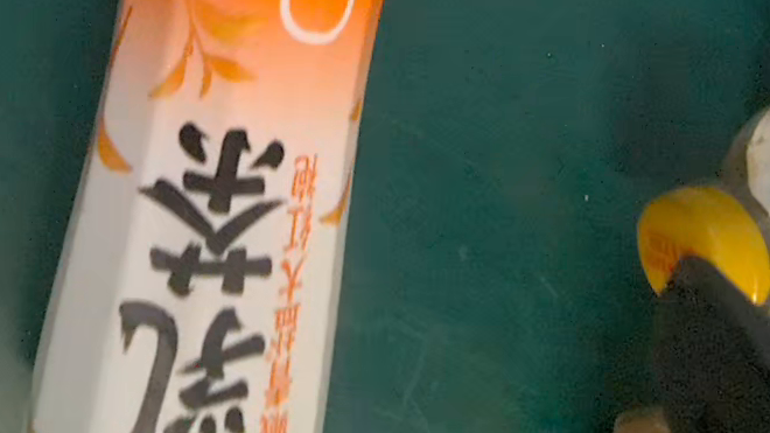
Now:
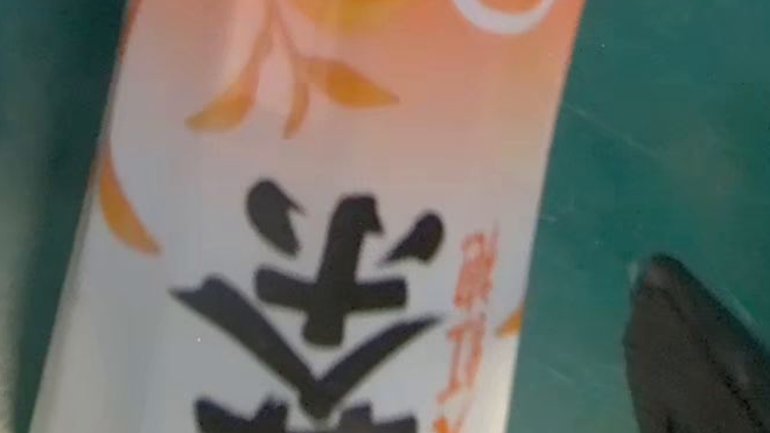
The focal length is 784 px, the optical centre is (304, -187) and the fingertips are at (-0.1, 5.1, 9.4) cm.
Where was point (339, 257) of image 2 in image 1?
[227, 164]
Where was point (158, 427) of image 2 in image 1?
[129, 267]
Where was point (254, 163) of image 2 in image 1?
[183, 114]
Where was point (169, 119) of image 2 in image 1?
[138, 93]
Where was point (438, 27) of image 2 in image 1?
[277, 39]
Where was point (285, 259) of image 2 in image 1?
[199, 166]
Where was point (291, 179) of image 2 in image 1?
[202, 121]
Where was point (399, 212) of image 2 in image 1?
[259, 140]
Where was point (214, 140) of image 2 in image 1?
[162, 102]
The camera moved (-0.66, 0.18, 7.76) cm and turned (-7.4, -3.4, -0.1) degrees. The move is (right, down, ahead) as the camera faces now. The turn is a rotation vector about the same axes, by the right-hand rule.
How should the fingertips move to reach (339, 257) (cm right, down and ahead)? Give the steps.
Same point in image 1: (227, 164)
Lens distortion: small
Corrected for the turn = (227, 164) rotated by (7.4, 3.4, 0.1) degrees = (276, 47)
Parallax in y = 47 - 257 = -210 px
Pixels from centre = 47 - (-187) = 234 px
Depth = (focal length · move down - pixels from centre · move ahead) / parallax = (784 · 0.18 - 234 · 7.76) / (-210) = (141.12 - 1815.84) / (-210) = -1674.72 / (-210) = 8.0 cm
Right of the camera ≈ 0.4 cm
Down from the camera ≈ 4.2 cm
Offset = (right, down, depth) - fingertips = (0.4, 4.2, 8.0) - (-0.1, 5.1, 9.4) = (0.5, -0.9, -1.4) cm
If I closed now, would that point be between the fingertips? maybe
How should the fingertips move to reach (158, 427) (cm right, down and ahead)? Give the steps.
Same point in image 1: (129, 267)
Lens distortion: small
Corrected for the turn = (129, 267) rotated by (7.4, 3.4, 0.1) degrees = (186, 136)
Parallax in y = 136 - 427 = -291 px
Pixels from centre = 136 - (-187) = 323 px
Depth = (focal length · move down - pixels from centre · move ahead) / parallax = (784 · 0.18 - 323 · 7.76) / (-291) = (141.12 - 2506.48) / (-291) = -2365.36 / (-291) = 8.1 cm
Right of the camera ≈ -1.5 cm
Down from the camera ≈ 6.0 cm
Offset = (right, down, depth) - fingertips = (-1.5, 6.0, 8.1) - (-0.1, 5.1, 9.4) = (-1.4, 0.9, -1.3) cm
If I closed now, would that point be between the fingertips? yes
